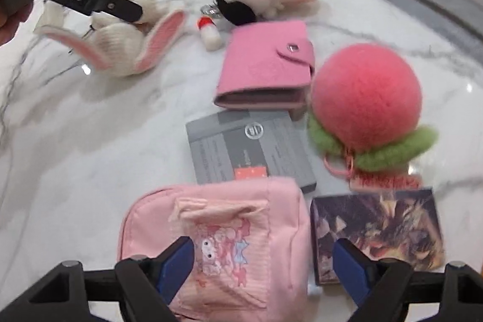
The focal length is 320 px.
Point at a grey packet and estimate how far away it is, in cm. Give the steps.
Position in the image: (249, 151)
Endpoints: (190, 153), (307, 152)
Apparent size = sqrt((307 - 190)^2 + (153 - 152)^2) = 117 px
True size ≈ 8.9 cm
Depth = focal length * true size / apparent size = 320 * 8.9 / 117 = 24.3 cm
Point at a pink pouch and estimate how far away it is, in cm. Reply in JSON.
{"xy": [224, 235], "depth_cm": 18.2}
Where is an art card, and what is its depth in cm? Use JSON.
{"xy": [380, 227], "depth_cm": 19.4}
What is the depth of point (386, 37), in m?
0.302
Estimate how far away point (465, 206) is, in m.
0.219
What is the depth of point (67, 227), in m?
0.237
